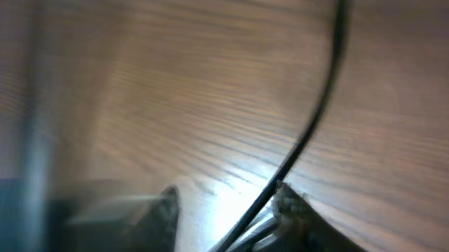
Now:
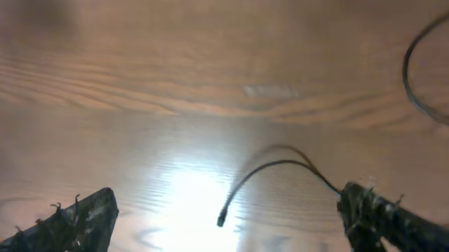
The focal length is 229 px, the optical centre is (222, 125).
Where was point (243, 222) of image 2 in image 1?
out of view
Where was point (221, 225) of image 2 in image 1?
out of view
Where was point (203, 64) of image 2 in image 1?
out of view
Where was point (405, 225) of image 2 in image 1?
on the gripper
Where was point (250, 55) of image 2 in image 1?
out of view
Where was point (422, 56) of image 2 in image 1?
out of view
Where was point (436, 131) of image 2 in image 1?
out of view
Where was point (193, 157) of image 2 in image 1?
out of view
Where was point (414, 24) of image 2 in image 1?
out of view
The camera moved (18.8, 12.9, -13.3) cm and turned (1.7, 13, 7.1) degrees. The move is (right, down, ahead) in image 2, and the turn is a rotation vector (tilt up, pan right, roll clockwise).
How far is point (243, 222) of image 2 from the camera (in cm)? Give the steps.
Match in image 1: out of view, so can't triangulate
Depth ~ 36.9 cm
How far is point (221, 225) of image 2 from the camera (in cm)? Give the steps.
Match in image 1: out of view, so can't triangulate
Depth ~ 37.5 cm
